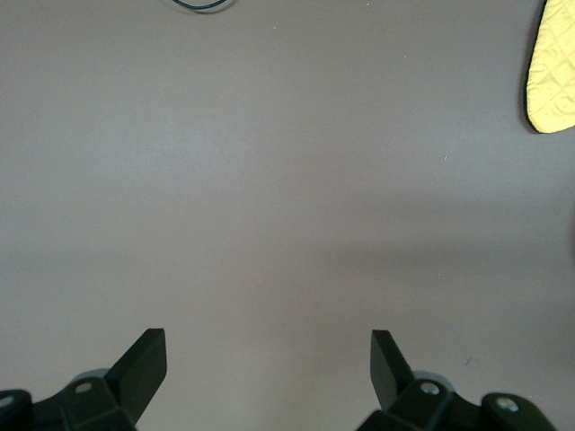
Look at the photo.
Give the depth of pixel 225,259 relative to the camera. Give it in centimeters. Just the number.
61.5
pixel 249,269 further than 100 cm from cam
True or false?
False.
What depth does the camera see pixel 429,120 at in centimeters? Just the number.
58.4
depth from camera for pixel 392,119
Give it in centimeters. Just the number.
58.4
